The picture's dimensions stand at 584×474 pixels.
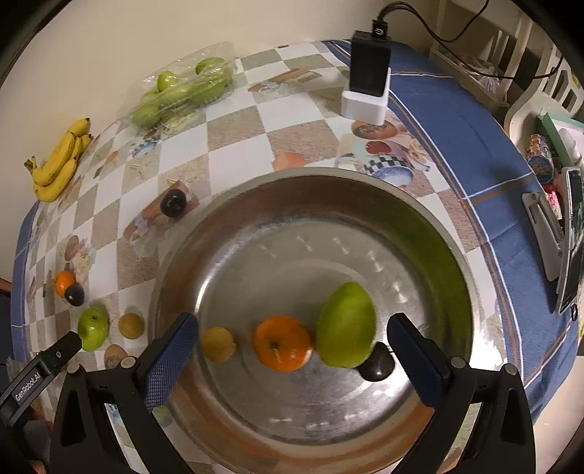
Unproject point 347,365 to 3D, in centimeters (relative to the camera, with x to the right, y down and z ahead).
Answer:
(3.3, 6.8, 11.6)

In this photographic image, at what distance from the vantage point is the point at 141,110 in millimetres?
214

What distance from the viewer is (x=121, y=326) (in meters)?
0.149

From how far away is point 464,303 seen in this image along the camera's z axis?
4.56 inches

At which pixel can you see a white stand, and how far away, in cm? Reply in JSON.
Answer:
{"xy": [364, 108], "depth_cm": 18.8}

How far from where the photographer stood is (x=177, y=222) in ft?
0.637

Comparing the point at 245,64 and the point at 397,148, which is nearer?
the point at 397,148

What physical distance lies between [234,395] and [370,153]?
240 mm

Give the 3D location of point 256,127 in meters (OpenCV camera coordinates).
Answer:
(-0.039, -0.136, 0.218)

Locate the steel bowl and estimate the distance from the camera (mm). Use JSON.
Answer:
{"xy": [255, 255], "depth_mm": 172}

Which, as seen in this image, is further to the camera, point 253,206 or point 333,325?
point 253,206

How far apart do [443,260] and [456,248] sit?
1.3 centimetres

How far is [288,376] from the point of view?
0.144 m

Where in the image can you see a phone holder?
(562, 237)

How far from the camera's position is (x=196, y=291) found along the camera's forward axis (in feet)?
0.535

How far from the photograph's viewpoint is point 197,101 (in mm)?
234

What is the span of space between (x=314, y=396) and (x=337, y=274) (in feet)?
0.305

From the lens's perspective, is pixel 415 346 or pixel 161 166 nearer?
pixel 415 346

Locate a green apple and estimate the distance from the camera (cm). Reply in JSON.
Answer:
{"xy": [346, 325], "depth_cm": 11.7}

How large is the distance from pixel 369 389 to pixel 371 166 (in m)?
0.186

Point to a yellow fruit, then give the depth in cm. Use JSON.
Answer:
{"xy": [218, 344], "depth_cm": 13.9}

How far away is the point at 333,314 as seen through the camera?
123mm

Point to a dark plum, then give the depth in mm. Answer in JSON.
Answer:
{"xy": [377, 364], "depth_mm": 121}
